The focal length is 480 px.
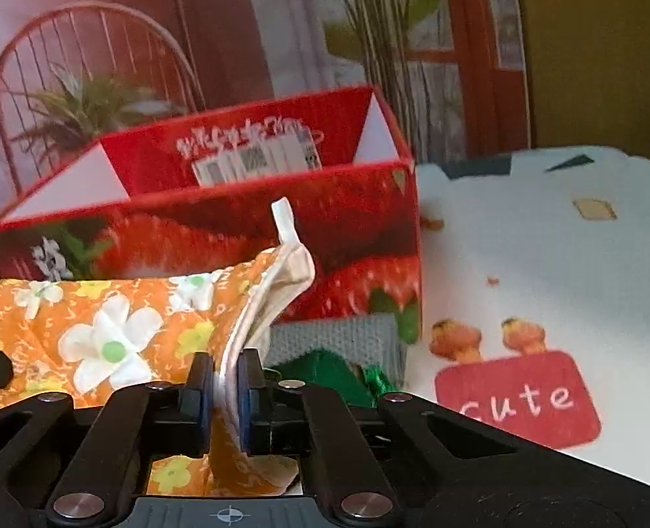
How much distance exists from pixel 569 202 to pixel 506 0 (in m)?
0.332

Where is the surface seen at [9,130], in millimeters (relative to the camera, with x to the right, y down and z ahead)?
(-558, -242, 726)

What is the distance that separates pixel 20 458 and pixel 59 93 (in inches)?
31.69

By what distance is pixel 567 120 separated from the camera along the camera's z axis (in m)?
0.647

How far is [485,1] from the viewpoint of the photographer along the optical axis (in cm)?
59.6

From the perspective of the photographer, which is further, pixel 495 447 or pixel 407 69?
pixel 407 69

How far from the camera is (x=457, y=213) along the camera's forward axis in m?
0.472

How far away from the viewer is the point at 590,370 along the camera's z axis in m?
0.269

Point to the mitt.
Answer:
(90, 339)

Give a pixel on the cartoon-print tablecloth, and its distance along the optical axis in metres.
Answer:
(574, 286), 0.341 metres

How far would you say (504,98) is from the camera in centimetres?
66.5

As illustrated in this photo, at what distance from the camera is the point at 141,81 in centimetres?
68.3

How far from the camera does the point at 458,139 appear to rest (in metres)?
0.703

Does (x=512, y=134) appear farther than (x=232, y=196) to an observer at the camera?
Yes

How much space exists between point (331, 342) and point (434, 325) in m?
0.094

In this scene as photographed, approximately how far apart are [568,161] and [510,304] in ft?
1.026

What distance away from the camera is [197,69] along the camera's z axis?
67.3cm

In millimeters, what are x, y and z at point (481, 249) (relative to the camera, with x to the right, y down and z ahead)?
(136, -11, 408)

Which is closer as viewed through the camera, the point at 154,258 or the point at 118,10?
the point at 154,258

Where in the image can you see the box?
[220, 221]
